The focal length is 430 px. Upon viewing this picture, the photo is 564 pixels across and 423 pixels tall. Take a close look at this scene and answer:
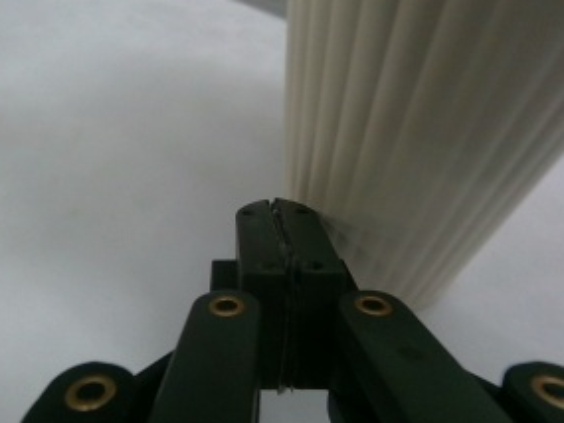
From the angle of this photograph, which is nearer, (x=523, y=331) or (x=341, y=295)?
(x=341, y=295)

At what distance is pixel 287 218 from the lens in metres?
0.09

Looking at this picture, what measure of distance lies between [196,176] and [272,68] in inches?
2.55

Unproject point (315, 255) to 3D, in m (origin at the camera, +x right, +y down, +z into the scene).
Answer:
(0.006, 0.008, 0.081)

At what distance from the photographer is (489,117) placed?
0.07 meters

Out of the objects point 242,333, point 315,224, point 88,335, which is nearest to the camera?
point 242,333

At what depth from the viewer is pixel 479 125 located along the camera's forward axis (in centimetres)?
7.6

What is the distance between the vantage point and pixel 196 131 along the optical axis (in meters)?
0.17

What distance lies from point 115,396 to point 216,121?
130 millimetres

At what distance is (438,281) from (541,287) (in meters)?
0.06

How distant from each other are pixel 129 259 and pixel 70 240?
2.3 cm

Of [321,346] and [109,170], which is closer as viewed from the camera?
[321,346]

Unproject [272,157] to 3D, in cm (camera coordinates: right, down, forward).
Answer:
(-0.4, -2.0, 16.0)

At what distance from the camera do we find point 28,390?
113mm

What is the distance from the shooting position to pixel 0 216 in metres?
0.14

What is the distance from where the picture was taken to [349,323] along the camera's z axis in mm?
67

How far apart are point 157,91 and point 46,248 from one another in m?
0.08

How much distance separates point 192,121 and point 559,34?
136 mm

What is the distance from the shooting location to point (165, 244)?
0.14 meters

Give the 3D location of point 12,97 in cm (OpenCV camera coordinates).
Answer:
(-11.9, -5.0, 17.7)

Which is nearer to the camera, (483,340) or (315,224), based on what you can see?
(315,224)

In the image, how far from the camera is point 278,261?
0.267ft

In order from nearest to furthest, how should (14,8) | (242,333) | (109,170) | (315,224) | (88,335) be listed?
(242,333), (315,224), (88,335), (109,170), (14,8)
